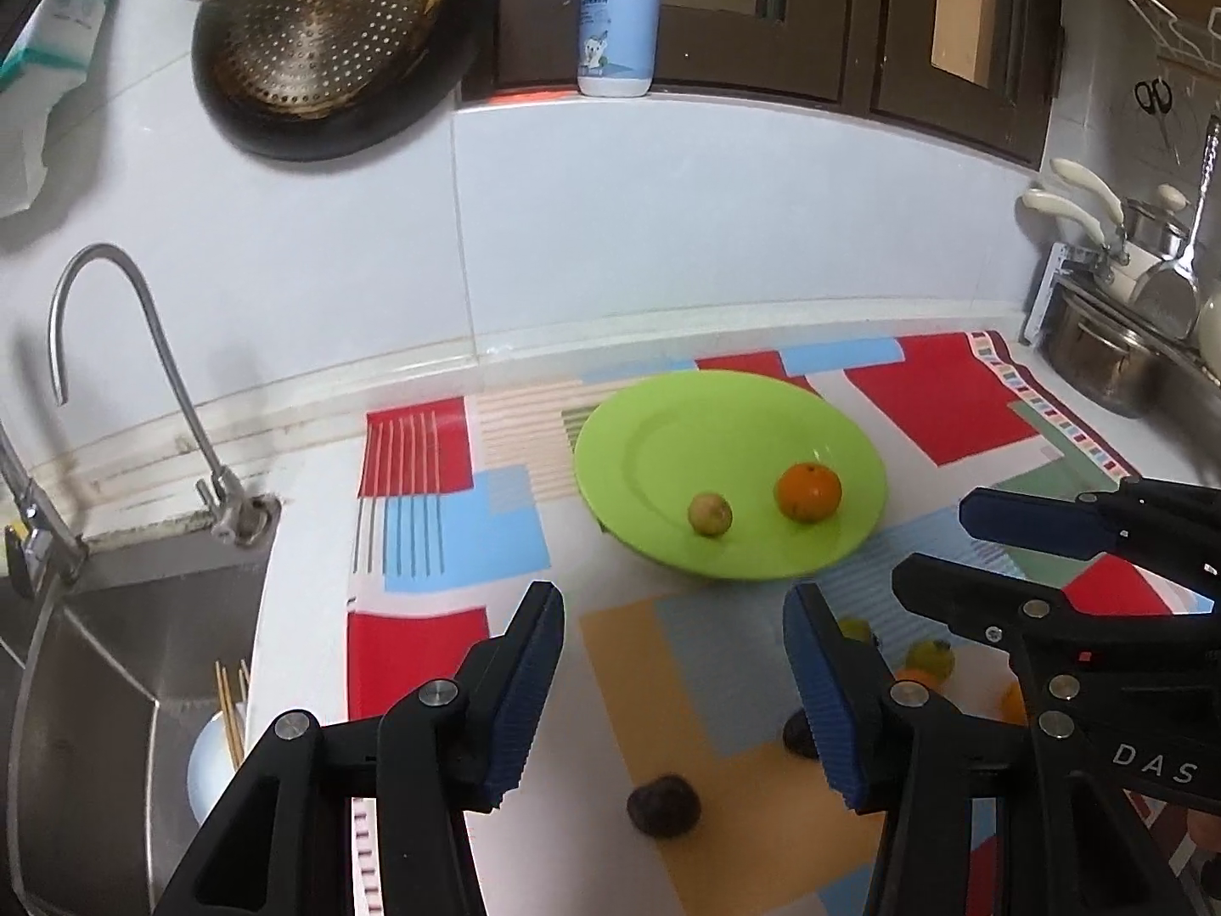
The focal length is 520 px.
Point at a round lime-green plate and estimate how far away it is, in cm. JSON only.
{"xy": [672, 439], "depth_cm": 39.1}
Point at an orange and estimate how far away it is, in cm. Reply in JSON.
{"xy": [808, 492], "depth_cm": 31.5}
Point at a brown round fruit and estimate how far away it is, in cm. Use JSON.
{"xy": [710, 512], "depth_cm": 30.8}
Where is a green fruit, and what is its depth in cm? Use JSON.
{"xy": [931, 657], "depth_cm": 23.4}
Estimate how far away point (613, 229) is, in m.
0.383
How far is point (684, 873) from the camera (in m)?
0.172
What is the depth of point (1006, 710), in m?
0.218
